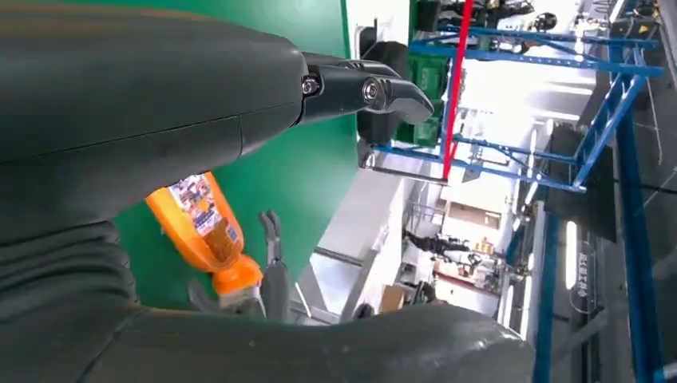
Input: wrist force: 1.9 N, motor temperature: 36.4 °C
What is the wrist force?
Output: 1.9 N
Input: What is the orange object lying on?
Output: A green surface
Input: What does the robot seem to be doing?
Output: Handling an item on a table
Input: How far back from the lens is the spot at pixel (199,227), in mm? Answer in JSON.
Output: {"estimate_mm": 412}
Input: How far is the spot at pixel (183,219) located from the bottle at (204,228), in mm? Answer in JSON.
Output: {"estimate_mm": 34}
Input: Depth of the bottle at (204,228) from the viewer, in mm? Answer in JSON.
Output: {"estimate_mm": 419}
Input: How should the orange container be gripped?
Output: Gently around its body, without crushing it
